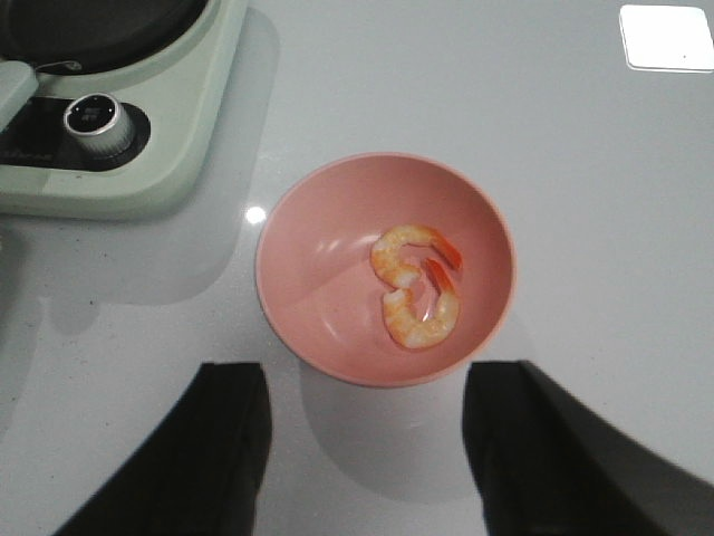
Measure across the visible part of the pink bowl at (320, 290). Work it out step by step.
Real size ≈ 13.3 cm
Opposite edges: (257, 270), (514, 270)
Apparent size = 514 - 257 = 257 px
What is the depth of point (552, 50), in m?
0.426
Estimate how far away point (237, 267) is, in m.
0.353
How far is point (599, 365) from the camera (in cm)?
31.4
